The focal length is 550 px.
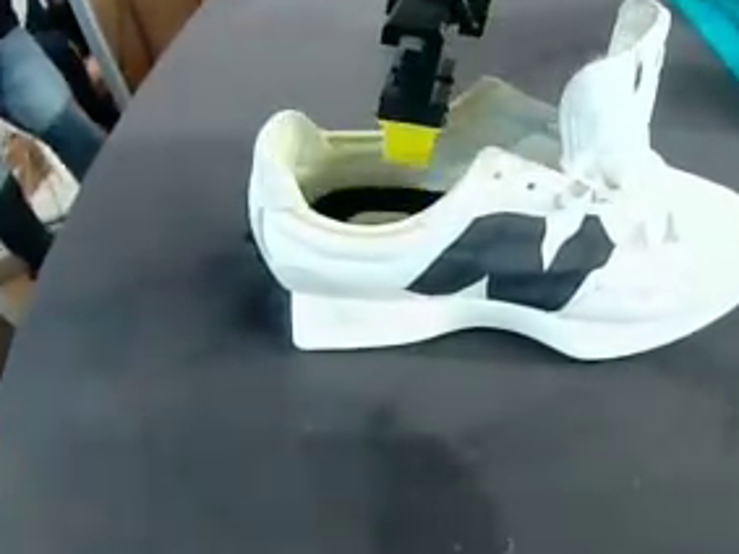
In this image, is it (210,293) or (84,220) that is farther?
(84,220)

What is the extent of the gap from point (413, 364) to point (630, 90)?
178mm

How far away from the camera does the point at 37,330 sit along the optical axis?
1.235 feet

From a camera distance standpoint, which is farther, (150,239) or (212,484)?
(150,239)

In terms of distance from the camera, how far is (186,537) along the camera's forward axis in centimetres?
25.4

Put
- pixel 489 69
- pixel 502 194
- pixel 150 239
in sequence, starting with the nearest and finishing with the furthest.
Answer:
pixel 502 194, pixel 150 239, pixel 489 69

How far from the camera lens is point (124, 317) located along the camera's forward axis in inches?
14.21

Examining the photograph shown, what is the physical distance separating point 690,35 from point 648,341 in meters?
0.47

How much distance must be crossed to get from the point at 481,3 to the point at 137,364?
28.8 cm

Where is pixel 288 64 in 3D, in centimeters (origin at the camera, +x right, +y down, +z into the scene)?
(-9.1, -22.8, 54.9)

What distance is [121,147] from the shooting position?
513mm

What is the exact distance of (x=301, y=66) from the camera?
54.0 cm

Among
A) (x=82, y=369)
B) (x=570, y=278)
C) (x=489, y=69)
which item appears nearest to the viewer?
(x=570, y=278)

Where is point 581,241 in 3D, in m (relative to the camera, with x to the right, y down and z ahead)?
(0.096, -0.019, 0.242)

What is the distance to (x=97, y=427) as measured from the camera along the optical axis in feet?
1.01

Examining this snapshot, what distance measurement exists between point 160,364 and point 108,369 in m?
0.04

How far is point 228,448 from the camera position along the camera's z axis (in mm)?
282

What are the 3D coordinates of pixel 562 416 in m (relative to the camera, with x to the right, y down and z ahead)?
(0.098, 0.069, 0.259)

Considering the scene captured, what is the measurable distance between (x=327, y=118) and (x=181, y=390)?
0.855 ft

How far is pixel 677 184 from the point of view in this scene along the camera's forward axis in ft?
0.83

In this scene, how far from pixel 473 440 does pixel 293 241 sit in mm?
131

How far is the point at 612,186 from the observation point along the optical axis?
0.754 ft

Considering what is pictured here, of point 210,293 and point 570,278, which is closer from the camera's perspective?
point 570,278
